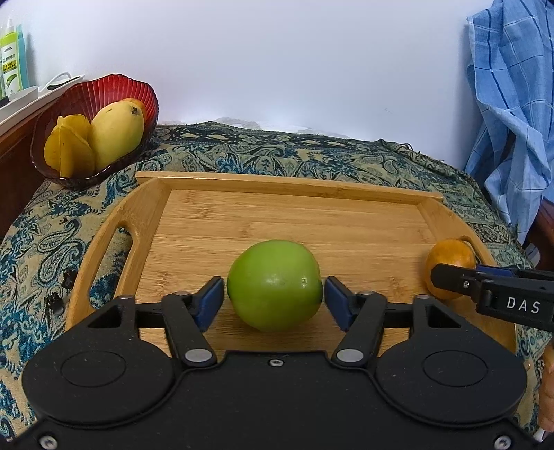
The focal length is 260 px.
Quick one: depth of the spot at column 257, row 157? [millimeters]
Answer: 318 mm
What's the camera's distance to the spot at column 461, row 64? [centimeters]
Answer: 42.5 cm
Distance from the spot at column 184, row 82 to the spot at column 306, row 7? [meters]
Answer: 0.293 m
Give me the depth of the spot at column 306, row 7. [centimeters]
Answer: 37.4 cm
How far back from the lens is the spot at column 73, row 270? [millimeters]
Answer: 181 mm
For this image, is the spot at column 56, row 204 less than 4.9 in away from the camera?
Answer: no
